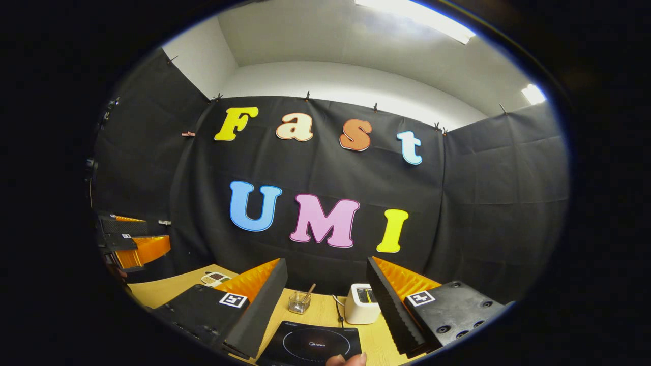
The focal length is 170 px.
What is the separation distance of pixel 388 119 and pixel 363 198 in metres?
0.773

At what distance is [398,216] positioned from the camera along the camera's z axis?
95.9 cm

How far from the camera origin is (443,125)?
1.201 meters

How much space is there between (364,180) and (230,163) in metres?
0.885

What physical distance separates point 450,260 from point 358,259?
65.1 cm

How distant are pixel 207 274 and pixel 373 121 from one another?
5.326ft

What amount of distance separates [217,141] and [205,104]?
528 mm

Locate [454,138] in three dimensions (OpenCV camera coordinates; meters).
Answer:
(1.120, -0.484, 1.039)

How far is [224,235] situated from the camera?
85.6 centimetres

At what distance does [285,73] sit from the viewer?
4.438ft

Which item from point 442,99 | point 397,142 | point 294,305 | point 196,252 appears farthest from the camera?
point 442,99

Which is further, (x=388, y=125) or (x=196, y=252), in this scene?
(x=388, y=125)

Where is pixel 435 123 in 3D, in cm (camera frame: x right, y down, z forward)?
(107.2, -70.6, 122.1)

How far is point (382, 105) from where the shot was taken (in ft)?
4.161

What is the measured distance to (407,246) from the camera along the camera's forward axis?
91.8 centimetres

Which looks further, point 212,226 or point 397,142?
point 397,142

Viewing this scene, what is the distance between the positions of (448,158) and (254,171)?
58.39 inches

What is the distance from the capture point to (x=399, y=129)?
1.129m

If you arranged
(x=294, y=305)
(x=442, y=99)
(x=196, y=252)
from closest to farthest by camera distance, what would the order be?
(x=294, y=305) → (x=196, y=252) → (x=442, y=99)

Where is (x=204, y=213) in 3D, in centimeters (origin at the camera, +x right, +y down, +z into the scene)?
(-76.8, 19.3, 81.5)

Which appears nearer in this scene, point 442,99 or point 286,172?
point 286,172

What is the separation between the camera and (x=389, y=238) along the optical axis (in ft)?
3.044

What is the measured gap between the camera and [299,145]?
3.462 feet
